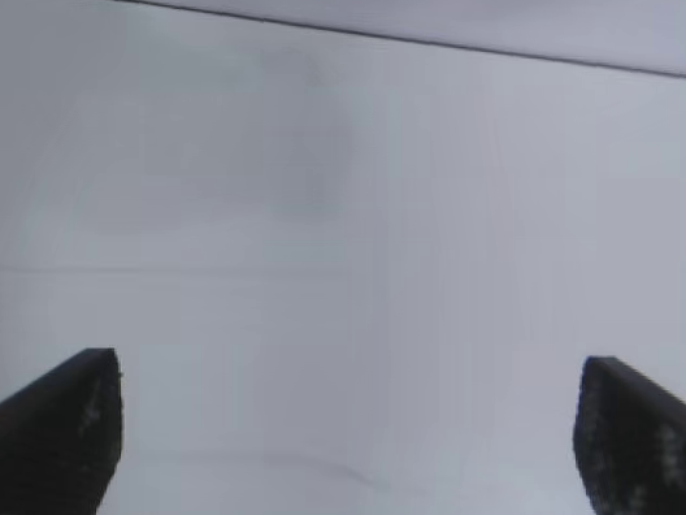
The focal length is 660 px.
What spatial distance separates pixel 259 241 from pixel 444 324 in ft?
0.276

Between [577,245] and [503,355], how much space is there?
56 millimetres

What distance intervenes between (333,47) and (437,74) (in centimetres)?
4.5

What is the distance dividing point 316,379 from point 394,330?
0.037 meters

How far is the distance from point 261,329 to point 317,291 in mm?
27

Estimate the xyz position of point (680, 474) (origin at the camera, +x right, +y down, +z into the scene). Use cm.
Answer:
(4.5, 2.9, 9.1)

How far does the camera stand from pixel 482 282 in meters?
0.279

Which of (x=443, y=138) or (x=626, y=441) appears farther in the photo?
(x=443, y=138)

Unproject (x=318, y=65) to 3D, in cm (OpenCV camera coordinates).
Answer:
(-1.0, -8.0, 27.4)

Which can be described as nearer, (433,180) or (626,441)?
(626,441)

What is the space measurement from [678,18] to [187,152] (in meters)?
0.205

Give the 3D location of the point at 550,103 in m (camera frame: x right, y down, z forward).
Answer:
(0.088, -0.065, 0.280)

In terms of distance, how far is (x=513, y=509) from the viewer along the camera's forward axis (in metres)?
0.278

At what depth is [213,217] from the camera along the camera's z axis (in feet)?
0.892

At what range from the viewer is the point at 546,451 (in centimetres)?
27.9

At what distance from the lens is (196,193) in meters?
0.272

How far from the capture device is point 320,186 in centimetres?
27.4

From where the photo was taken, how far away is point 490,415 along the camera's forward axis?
27.8cm

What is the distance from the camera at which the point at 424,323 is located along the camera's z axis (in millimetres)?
278

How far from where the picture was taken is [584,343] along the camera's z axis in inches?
11.14

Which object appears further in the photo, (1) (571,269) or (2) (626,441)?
(1) (571,269)
